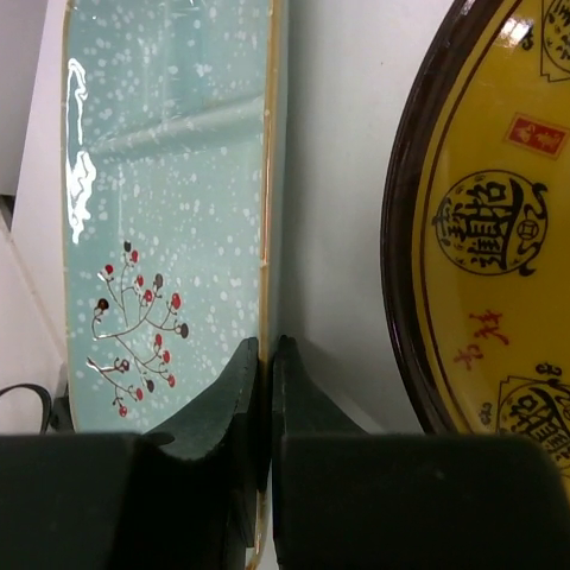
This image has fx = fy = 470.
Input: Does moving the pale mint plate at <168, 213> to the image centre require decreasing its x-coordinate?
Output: no
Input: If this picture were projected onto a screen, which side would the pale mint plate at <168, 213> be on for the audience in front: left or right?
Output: left
